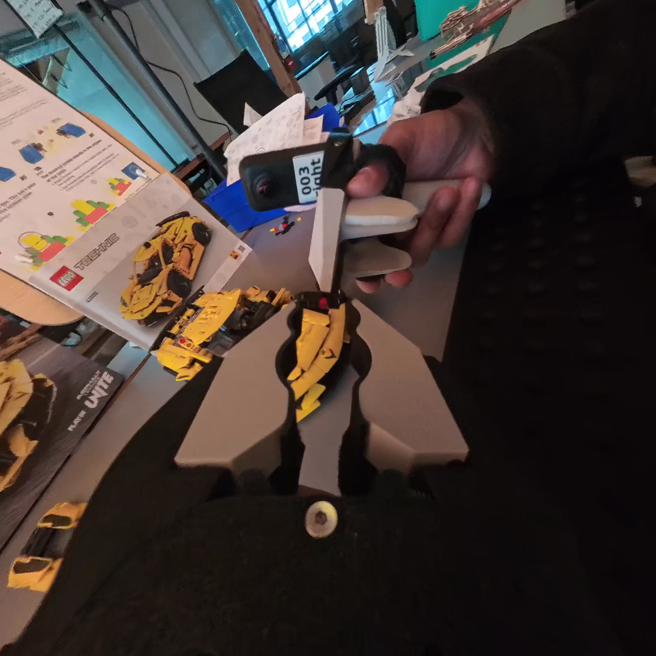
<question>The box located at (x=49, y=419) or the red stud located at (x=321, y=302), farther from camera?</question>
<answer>the box</answer>
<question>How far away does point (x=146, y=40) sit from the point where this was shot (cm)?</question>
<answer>around 351.2 centimeters</answer>
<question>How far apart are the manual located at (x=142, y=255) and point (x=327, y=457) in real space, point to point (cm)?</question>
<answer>around 43.1 centimeters</answer>
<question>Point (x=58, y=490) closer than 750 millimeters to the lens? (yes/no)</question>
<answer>yes</answer>
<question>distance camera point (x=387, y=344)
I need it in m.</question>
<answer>around 0.101 meters</answer>
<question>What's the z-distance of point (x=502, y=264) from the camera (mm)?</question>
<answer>around 198 millimeters</answer>
